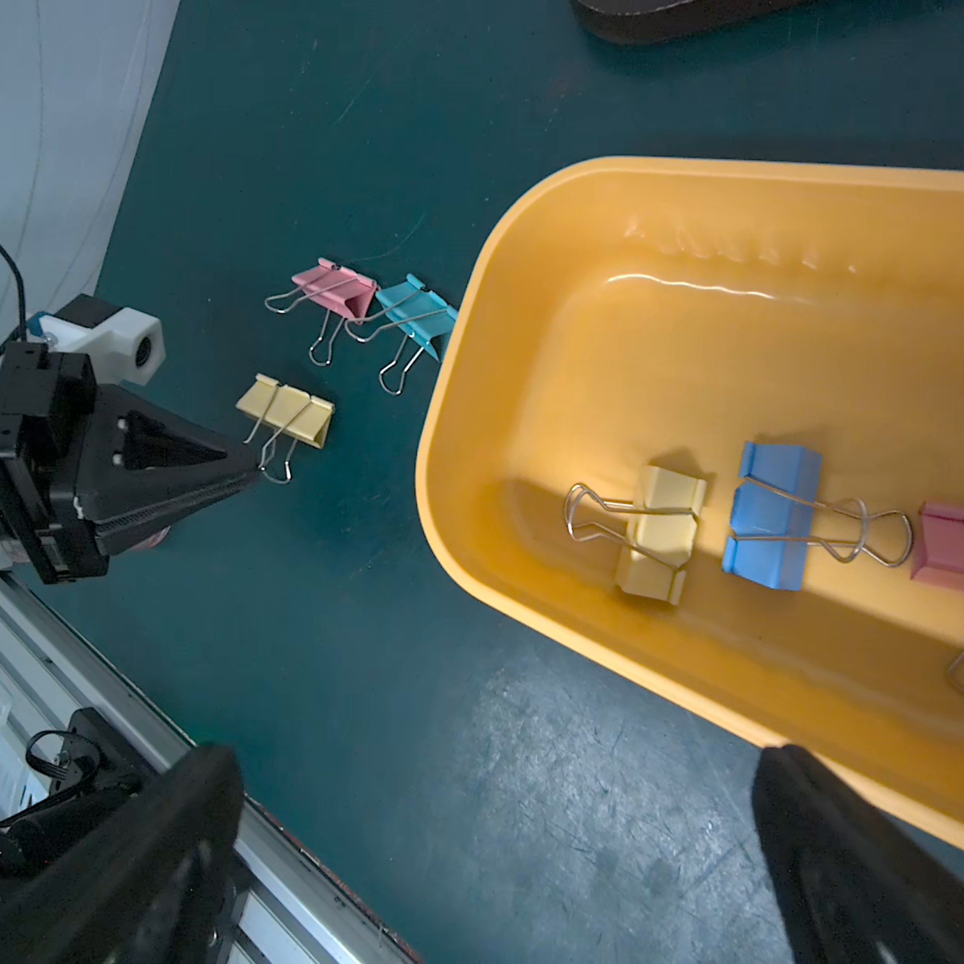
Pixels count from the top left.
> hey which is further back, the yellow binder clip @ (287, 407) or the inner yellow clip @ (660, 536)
It would be the yellow binder clip.
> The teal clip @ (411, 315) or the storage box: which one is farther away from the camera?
the teal clip
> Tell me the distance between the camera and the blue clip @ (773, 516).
I'd estimate 8.4 inches.
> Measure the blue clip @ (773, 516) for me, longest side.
It's about 2.1 inches long.
